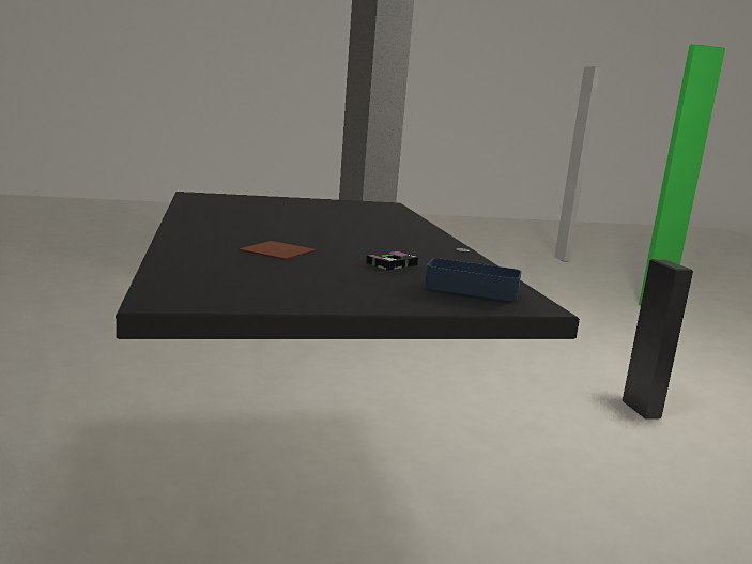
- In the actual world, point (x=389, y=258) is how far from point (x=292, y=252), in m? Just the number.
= 0.158
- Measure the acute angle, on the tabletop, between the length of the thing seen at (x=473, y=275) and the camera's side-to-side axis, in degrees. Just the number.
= 15
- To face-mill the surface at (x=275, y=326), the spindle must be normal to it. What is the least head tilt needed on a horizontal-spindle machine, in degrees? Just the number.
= 0
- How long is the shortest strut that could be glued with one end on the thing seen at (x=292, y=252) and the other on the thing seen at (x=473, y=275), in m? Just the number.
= 0.217
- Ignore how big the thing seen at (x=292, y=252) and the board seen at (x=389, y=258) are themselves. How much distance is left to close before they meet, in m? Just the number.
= 0.100
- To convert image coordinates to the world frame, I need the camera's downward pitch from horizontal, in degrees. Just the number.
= 15
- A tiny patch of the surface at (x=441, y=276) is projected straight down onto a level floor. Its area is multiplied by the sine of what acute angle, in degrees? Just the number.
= 0
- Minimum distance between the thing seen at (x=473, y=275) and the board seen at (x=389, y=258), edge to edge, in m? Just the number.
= 0.070
